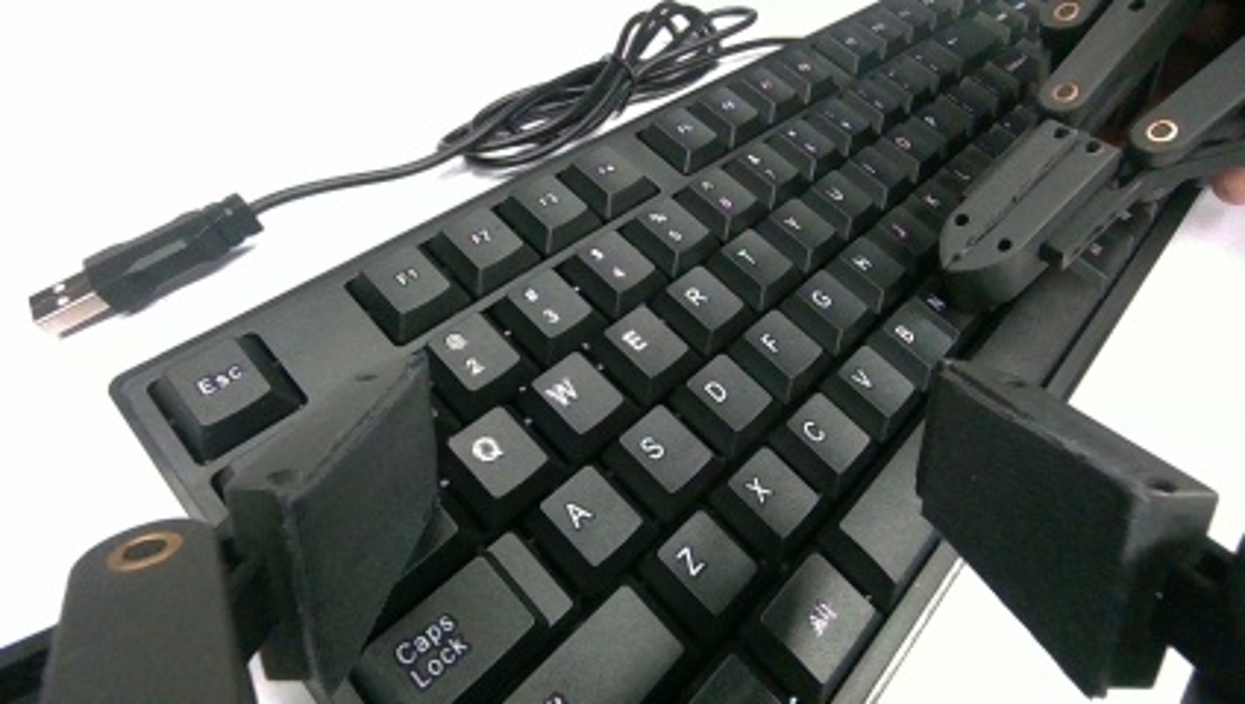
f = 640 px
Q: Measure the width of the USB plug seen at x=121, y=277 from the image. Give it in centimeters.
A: 1.2 centimeters.
